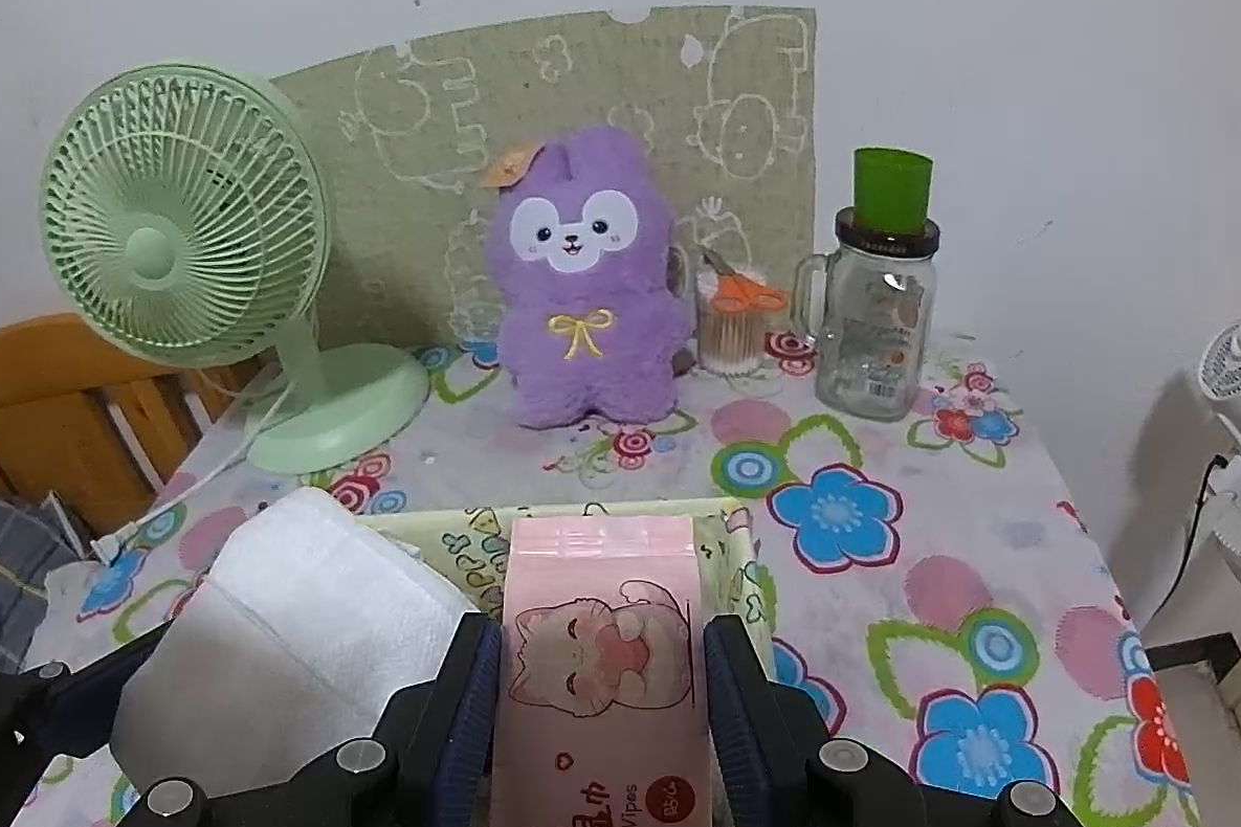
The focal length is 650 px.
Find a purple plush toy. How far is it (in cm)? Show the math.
Pixel: (579, 238)
Opposite edges: (502, 290), (665, 268)
Apparent size = √((665 − 502)² + (290 − 268)²) = 164 px
Real size ≈ 11.6 cm
Depth = focal length × real size ÷ apparent size = 650 × 11.6 ÷ 164 = 46.0 cm
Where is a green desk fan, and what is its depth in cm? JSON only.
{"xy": [183, 191], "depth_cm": 28.2}
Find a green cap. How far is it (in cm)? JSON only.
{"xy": [893, 181], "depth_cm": 33.6}
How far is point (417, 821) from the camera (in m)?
0.069
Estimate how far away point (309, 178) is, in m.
0.316
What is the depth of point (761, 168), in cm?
46.1
